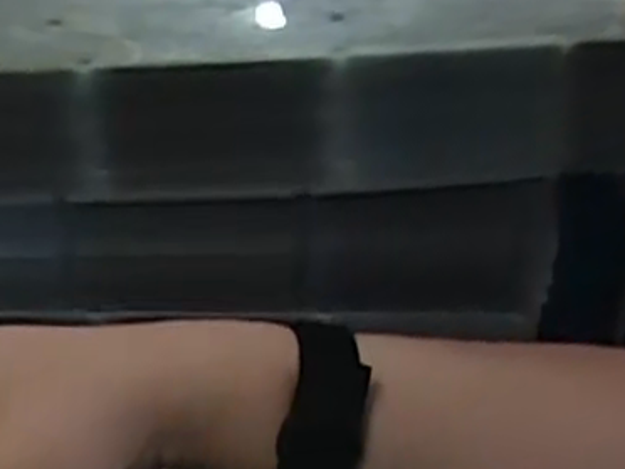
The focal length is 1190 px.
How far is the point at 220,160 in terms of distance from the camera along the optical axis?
49.4 cm

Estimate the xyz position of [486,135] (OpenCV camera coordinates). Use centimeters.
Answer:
(6.8, -3.9, 48.5)

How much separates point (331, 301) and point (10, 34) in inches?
6.91

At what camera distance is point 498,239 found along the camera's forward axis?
50.0cm

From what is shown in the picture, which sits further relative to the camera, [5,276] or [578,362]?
[5,276]

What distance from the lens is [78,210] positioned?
1.667 feet

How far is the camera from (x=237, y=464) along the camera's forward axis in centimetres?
40.5

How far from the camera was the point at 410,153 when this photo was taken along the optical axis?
48.8cm

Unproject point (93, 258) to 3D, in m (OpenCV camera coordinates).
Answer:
(-0.097, 0.010, 0.524)

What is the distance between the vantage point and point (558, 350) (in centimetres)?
45.0

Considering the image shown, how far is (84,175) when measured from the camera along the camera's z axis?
501 mm

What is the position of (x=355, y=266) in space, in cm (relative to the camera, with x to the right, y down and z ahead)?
(1.8, 1.4, 51.0)

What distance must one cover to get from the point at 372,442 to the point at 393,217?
12.5 cm

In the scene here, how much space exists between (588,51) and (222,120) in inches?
5.71

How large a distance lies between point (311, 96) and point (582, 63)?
0.10 metres

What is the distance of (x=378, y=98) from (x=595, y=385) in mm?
139

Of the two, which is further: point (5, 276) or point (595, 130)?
point (5, 276)

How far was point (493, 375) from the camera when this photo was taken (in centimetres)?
42.8

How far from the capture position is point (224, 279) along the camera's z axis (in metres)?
0.52

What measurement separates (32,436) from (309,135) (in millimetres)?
183
